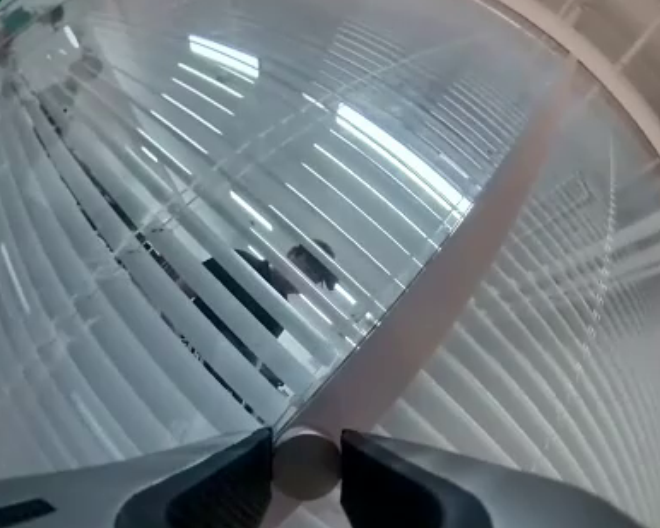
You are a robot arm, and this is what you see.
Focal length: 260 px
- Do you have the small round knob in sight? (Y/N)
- Y.
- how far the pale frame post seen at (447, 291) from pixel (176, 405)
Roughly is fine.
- 17 cm.
